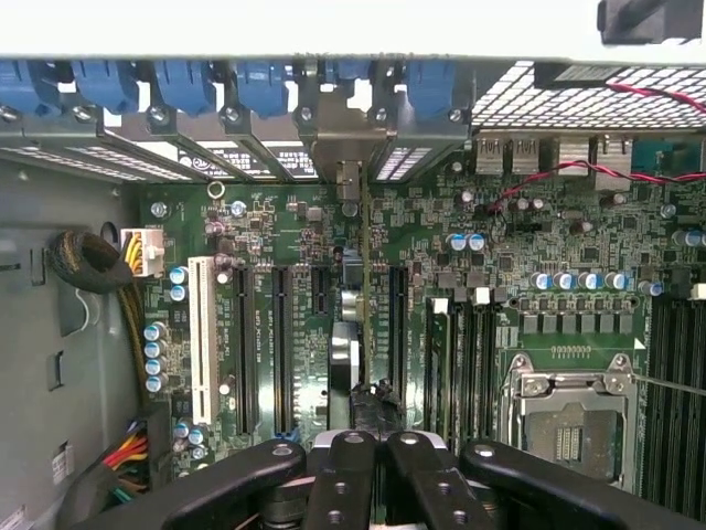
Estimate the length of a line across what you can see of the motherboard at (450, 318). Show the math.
True size ≈ 27.5 cm
Opposite edges: (145, 308), (653, 325)
Size in the image = √((653 - 145)² + (325 - 308)²) = 508 px
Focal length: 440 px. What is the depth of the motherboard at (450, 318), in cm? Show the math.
Depth = focal length · true size / size in the image = 440 · 27.5 / 508 = 23.8 cm
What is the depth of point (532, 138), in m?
0.203
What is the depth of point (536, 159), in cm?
21.2
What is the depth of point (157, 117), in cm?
11.7
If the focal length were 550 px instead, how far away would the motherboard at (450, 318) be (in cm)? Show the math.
Depth = focal length · true size / size in the image = 550 · 27.5 / 508 = 29.8 cm
